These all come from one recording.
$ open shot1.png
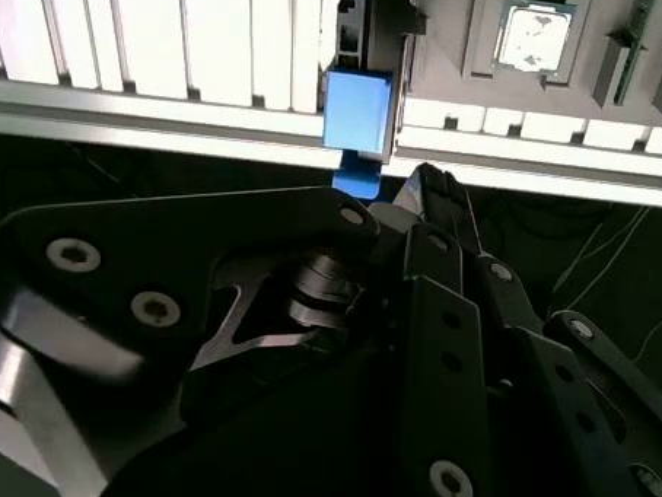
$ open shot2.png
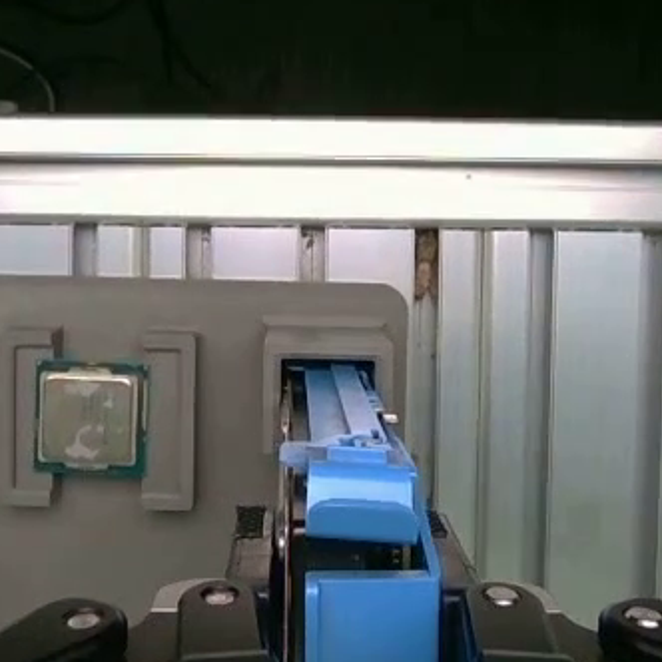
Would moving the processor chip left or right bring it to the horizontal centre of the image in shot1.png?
Left.
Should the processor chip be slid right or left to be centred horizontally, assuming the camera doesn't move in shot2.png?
Right.
